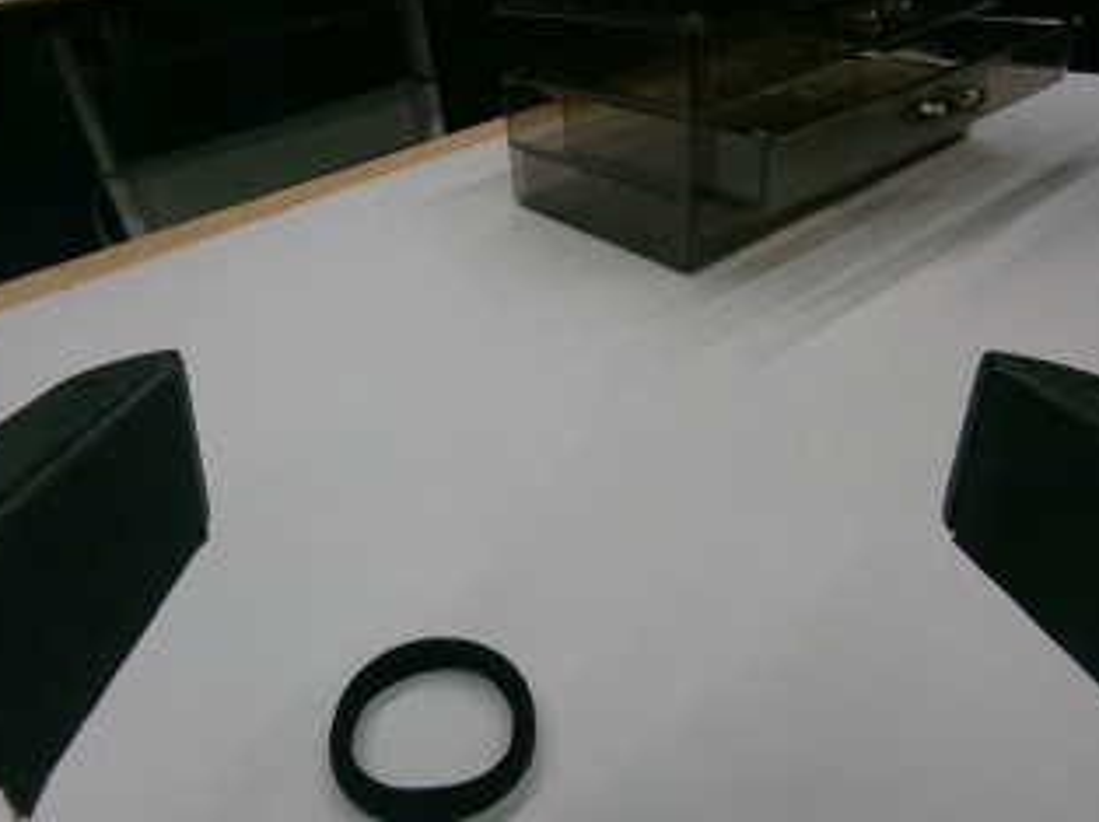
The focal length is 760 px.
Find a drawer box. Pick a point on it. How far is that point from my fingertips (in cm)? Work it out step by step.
Where the fingertips would meet: pixel (555, 369), depth: about 10.8 cm
Drawer box: pixel (694, 134), depth: about 30.7 cm
Forward = object depth - fingertip depth = 30.7 - 10.8 = 19.9 cm
Right of the fingertips: about 6.5 cm
Down from the fingertips: about -10.4 cm
Distance = sqrt(forward^2 + right^2 + down^2) = sqrt(19.9^2 + 6.5^2 + (-10.4)^2) = 23.4 cm
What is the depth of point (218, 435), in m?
0.282
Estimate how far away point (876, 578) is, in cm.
19.8
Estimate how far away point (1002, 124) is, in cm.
45.9
